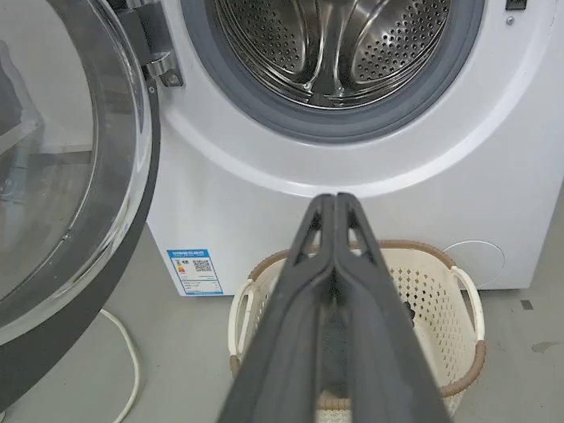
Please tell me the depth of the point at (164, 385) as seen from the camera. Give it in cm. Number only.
63.8
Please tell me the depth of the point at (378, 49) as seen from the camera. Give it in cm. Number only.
73.8
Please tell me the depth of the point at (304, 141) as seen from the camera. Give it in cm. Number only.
52.7
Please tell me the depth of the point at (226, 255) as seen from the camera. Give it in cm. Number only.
65.3
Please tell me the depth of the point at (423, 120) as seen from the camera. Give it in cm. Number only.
47.4
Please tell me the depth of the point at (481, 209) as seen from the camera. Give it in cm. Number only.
52.0
